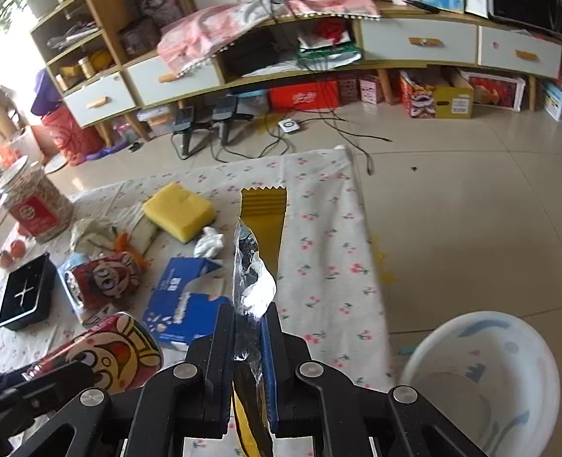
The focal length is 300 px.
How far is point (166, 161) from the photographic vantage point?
45.27 inches

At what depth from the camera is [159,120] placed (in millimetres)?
1223

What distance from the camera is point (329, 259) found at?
0.324 meters

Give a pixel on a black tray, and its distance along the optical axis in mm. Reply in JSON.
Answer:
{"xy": [26, 297], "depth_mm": 327}

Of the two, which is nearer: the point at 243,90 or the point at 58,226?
the point at 58,226

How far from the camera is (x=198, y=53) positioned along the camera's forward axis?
3.078 ft

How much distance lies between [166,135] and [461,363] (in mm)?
1380

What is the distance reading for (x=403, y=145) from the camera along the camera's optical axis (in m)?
0.929

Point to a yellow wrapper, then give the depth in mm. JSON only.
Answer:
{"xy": [256, 278], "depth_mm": 106}

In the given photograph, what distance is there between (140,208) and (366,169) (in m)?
0.679

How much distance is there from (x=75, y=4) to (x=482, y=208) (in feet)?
5.377

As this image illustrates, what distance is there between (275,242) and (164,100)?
4.068 feet

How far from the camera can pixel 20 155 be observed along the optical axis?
4.414ft

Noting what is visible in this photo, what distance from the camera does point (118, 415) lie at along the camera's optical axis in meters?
0.058

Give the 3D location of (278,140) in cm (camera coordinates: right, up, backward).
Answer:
(-0.6, 31.4, -106.6)

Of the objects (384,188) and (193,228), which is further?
(384,188)

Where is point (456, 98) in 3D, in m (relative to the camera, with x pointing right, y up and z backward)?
(0.667, 0.479, -0.928)

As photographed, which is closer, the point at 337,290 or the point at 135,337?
the point at 135,337

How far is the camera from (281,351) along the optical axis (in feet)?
0.281
